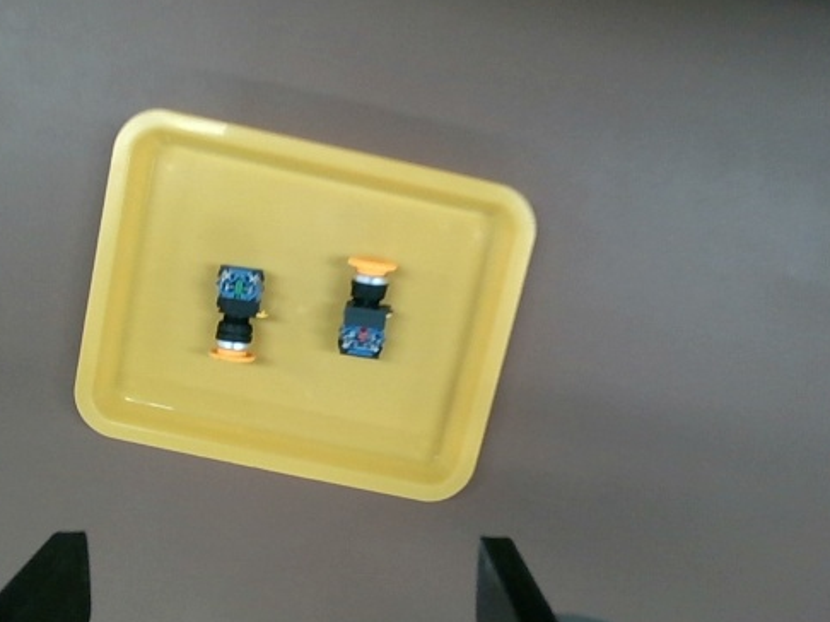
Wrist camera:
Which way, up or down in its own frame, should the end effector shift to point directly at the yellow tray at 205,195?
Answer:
up
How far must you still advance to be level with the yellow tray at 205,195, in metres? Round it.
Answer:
0.39
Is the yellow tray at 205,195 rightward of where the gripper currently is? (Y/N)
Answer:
N
